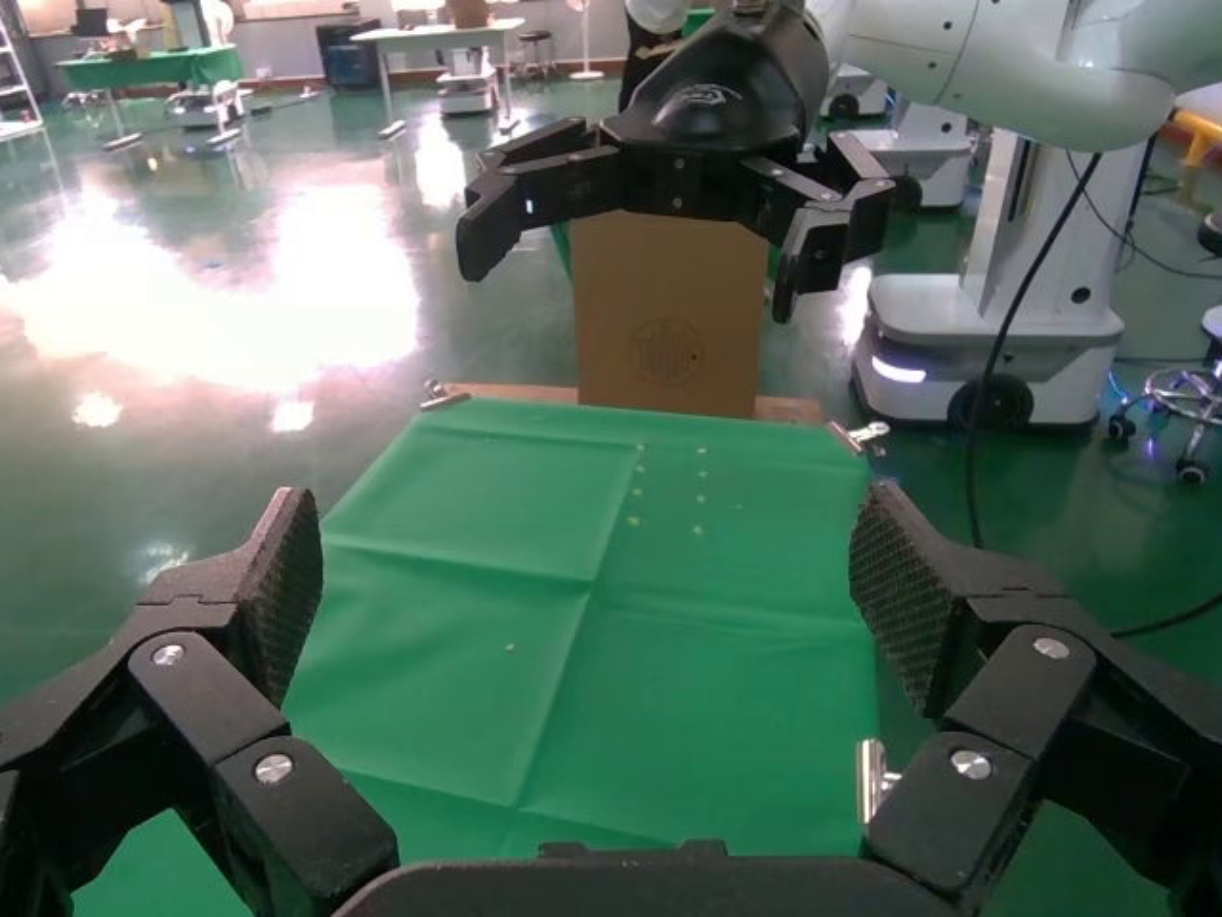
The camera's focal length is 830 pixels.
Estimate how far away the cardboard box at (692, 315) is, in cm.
157.5
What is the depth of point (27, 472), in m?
2.26
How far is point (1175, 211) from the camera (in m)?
3.44
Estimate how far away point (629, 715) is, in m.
0.69
